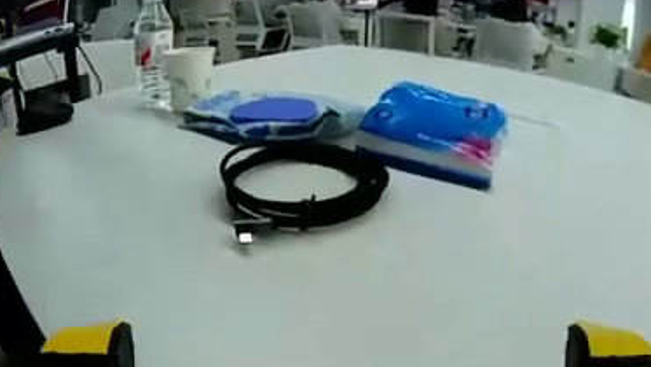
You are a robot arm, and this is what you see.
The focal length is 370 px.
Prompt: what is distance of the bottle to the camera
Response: 45.7 centimetres

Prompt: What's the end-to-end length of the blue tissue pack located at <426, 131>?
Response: 12.7 centimetres

